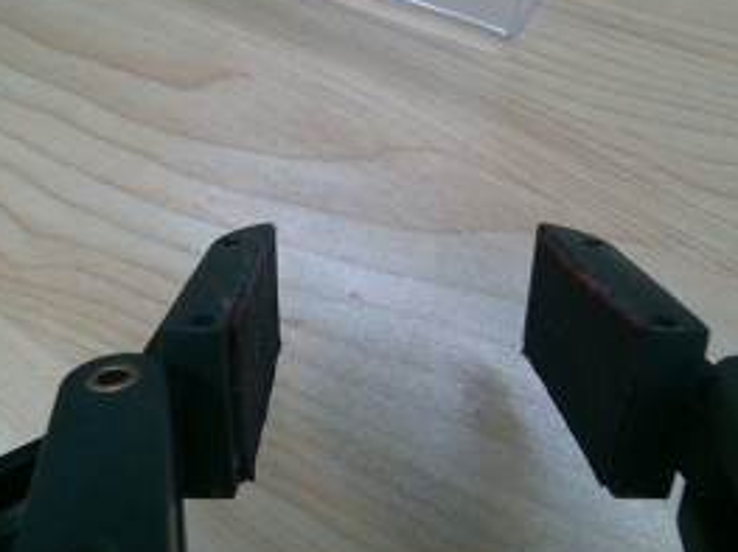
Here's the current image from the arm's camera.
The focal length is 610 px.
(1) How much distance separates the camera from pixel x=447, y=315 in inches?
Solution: 5.2
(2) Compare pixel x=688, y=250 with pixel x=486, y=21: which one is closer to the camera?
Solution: pixel x=688, y=250
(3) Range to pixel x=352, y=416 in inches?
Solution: 4.8
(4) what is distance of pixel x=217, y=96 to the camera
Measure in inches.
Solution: 6.4
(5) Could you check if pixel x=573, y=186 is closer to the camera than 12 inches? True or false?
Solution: True.
